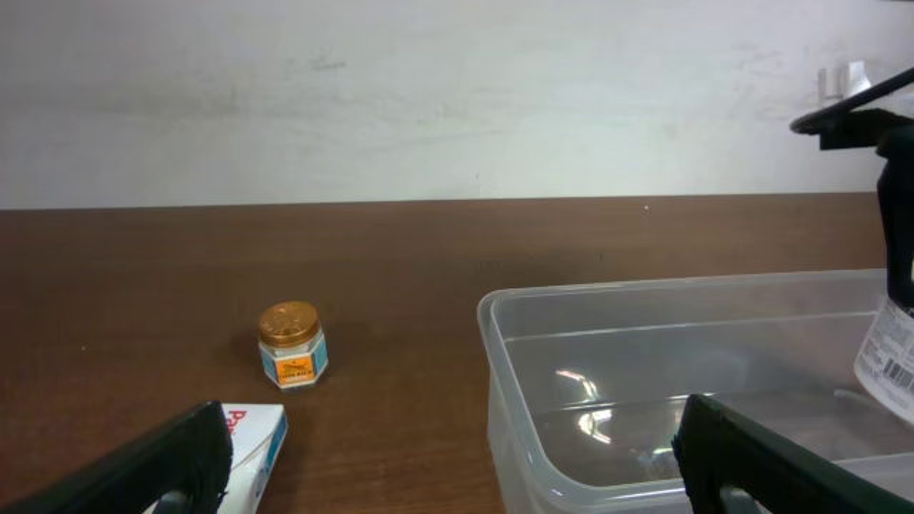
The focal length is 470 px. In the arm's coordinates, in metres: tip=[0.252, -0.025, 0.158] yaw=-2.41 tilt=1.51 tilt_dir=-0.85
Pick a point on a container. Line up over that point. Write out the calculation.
Container: pixel (604, 350)
Spot straight below the gripper: below the picture
Error right in the picture ≈ 0.099 m
Error up in the picture ≈ 0.163 m
Picture right, in the arm's axes = (cos(yaw), sin(yaw)) = (cos(-2.41), sin(-2.41)) = (-0.744, -0.668)
Picture up, in the arm's axes = (-sin(yaw), cos(yaw)) = (0.668, -0.744)
Move = error right × picture right + error up × picture up = 0.099 × (-0.744, -0.668) + 0.163 × (0.668, -0.744) = (0.035, -0.187) m
Goal = tip + move = (0.252, -0.025) + (0.035, -0.187) = (0.287, -0.212) m
Distance to move = √(0.035² + (-0.187)²) = 0.190 m
Already lined up (within 0.02 m)? 0.190 ≥ 0.02, so no
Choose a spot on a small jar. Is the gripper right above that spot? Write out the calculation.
Small jar: pixel (293, 344)
Spot straight below the gripper: below the picture
Error right in the picture ≈ -0.103 m
Error up in the picture ≈ 0.172 m
Picture right, in the arm's axes = (cos(yaw), sin(yaw)) = (cos(-2.41), sin(-2.41)) = (-0.744, -0.668)
Picture up, in the arm's axes = (-sin(yaw), cos(yaw)) = (0.668, -0.744)
Move = error right × picture right + error up × picture up = -0.103 × (-0.744, -0.668) + 0.172 × (0.668, -0.744) = (0.192, -0.059) m
Goal = tip + move = (0.252, -0.025) + (0.192, -0.059) = (0.444, -0.084) m
Distance to move = √(0.192² + (-0.059)²) = 0.201 m
Lined up (within 0.02 m)? 0.201 ≥ 0.02, so no
